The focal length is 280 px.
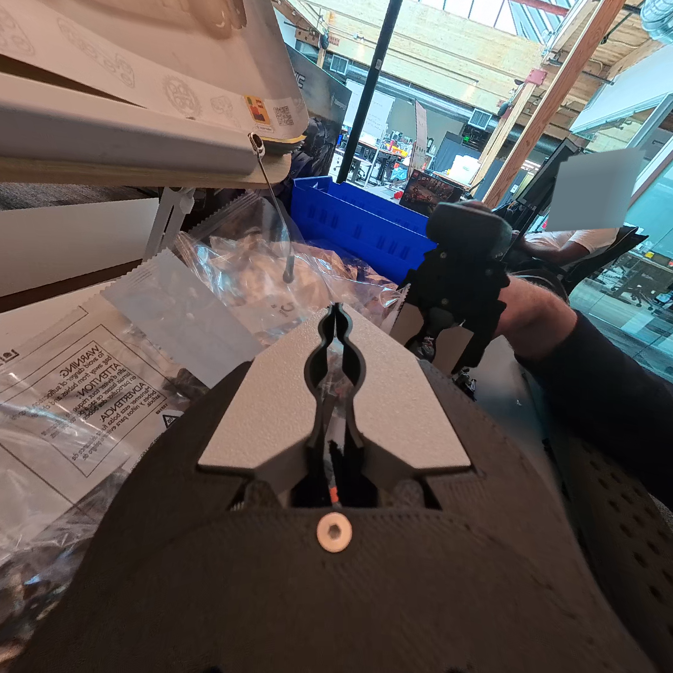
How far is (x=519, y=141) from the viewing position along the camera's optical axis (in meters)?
3.175

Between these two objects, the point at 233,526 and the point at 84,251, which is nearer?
the point at 233,526

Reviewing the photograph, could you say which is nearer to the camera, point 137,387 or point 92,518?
point 92,518

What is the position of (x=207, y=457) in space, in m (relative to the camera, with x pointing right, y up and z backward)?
(-0.030, -0.028, -0.065)

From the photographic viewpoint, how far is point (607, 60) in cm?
454.7

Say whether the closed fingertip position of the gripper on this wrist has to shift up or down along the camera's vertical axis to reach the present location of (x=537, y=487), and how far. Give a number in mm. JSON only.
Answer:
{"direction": "down", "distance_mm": 47}

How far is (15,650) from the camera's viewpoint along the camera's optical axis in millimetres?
105

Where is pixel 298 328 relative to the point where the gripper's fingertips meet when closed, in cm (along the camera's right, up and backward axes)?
(-1.5, -1.2, 4.0)

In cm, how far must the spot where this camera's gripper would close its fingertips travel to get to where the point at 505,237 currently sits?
12.8

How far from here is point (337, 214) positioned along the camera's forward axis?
50.6 cm

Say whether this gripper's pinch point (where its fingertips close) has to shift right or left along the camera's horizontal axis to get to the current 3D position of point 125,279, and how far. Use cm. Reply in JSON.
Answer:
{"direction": "left", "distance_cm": 9.9}

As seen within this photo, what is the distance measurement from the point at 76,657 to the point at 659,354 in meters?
4.979

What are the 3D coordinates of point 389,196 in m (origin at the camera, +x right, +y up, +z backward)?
(0.343, 0.912, -1.834)

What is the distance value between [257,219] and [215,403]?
196 mm

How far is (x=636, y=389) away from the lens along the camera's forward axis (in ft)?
0.951

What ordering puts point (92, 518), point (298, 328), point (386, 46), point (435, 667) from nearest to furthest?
point (435, 667) → point (298, 328) → point (92, 518) → point (386, 46)

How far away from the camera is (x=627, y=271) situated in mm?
3780

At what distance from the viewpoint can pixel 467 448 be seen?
0.220ft

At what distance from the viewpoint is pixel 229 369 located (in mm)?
158

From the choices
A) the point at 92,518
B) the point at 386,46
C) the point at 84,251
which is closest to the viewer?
the point at 92,518

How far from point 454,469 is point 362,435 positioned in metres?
0.022

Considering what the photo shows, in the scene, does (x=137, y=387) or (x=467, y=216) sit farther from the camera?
(x=137, y=387)

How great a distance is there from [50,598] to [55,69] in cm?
20.9

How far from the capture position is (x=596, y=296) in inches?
157.27

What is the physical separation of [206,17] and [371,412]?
243 mm

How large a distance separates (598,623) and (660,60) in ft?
21.716

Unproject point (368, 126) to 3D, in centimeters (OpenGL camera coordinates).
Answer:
(57.2, 370.3, -498.4)
